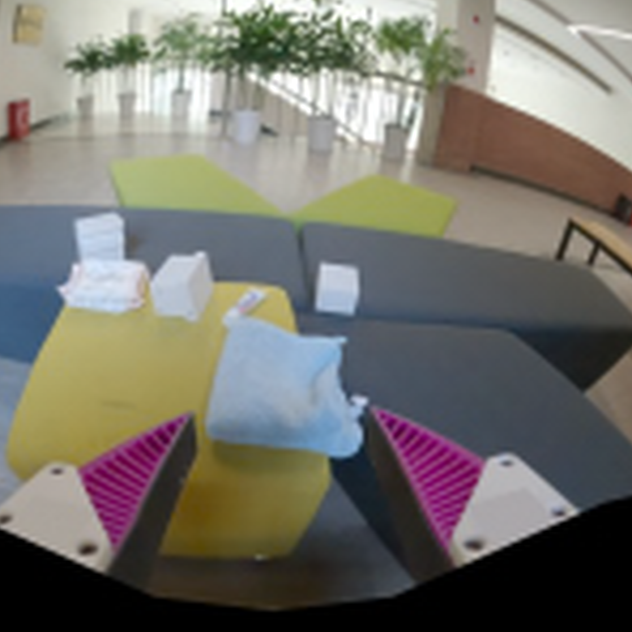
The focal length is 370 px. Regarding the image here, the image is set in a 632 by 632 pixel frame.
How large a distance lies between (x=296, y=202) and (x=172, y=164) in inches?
46.28

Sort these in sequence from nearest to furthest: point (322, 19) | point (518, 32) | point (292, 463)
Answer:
point (292, 463) < point (322, 19) < point (518, 32)

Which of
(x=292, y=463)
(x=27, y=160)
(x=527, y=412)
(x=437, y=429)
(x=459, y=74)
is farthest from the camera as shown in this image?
(x=459, y=74)

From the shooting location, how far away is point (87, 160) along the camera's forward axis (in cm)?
290.4

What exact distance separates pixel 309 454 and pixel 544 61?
7.894 metres

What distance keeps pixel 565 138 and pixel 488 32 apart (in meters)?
2.171

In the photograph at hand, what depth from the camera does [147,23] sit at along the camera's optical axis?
4.866m

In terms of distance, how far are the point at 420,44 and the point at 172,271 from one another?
14.081ft

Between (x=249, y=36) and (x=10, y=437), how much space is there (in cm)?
412.0

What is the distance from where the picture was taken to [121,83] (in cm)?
475.9

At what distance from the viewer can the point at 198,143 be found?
3.749 m

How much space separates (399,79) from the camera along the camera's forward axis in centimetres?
386.4

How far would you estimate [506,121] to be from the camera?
4280mm

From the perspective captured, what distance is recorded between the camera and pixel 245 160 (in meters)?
3.327

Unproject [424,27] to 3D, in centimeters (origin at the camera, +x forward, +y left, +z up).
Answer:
(319.3, -138.2, 321.4)

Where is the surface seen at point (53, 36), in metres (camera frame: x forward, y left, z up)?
(3.431, 4.040, 4.311)

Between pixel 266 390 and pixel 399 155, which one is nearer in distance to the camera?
pixel 266 390

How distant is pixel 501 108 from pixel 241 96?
11.909 ft

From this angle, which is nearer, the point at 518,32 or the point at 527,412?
the point at 527,412

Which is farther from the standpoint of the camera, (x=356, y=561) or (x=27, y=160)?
(x=27, y=160)

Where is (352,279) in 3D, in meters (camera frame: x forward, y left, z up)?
(0.786, -0.078, 0.075)

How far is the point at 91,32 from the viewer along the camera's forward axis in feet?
14.436

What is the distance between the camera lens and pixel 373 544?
2.433ft
